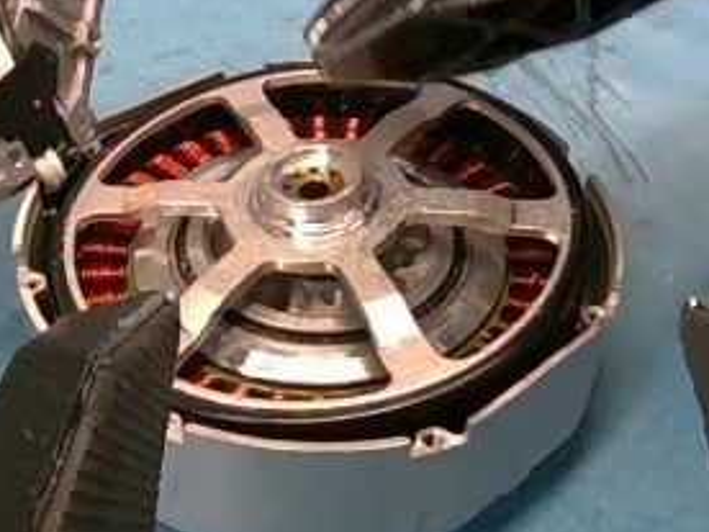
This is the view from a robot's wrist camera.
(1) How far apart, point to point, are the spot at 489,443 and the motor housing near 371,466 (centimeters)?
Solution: 2 centimeters
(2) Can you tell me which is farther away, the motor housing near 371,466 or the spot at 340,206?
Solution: the spot at 340,206
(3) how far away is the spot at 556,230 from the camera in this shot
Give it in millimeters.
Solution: 157 millimeters
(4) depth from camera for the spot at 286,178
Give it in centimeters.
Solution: 16 centimeters
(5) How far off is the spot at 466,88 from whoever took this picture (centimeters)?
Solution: 18 centimeters
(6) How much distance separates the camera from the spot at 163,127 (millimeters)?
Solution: 177 millimeters
